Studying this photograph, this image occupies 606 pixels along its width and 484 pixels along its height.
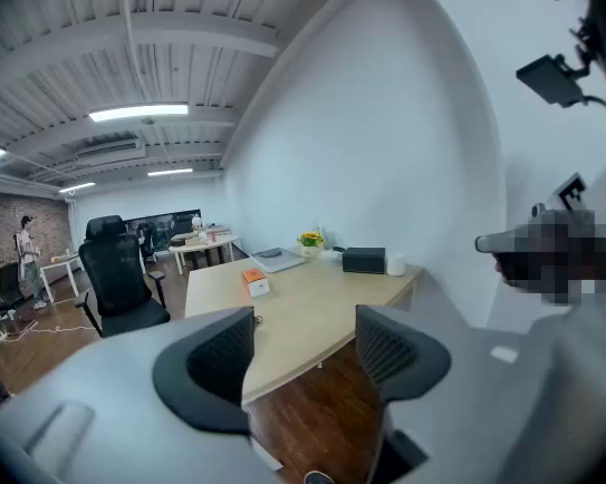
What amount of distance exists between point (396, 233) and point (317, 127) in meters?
0.977

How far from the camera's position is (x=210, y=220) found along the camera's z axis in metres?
4.603

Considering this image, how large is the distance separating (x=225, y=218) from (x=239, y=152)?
2504mm

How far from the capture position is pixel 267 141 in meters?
1.844

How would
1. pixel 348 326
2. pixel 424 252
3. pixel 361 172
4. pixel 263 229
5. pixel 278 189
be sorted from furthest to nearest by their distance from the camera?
pixel 263 229 > pixel 278 189 > pixel 361 172 > pixel 424 252 > pixel 348 326

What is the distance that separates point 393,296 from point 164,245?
5270 mm

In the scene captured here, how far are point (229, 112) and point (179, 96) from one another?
878 millimetres

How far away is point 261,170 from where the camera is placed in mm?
2111

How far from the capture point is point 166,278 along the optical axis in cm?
264.6

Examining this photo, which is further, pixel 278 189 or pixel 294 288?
pixel 278 189

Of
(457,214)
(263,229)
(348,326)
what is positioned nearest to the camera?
(348,326)

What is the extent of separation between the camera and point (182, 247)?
6.159 feet

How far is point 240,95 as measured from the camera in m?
1.991

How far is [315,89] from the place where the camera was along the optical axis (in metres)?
1.035

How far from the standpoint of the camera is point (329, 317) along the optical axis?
20.48 inches

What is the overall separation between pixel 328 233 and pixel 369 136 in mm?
744

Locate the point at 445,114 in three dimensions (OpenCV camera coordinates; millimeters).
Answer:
(621, -544, 473)

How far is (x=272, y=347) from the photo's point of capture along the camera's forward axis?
42.5 centimetres

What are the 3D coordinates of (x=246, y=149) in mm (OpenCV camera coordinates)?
(-955, -1521, 2488)

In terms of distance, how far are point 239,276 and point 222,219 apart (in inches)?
175.81

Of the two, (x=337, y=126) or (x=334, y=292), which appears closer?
(x=334, y=292)

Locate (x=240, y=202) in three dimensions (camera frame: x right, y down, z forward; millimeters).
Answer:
(-1265, -790, 3225)
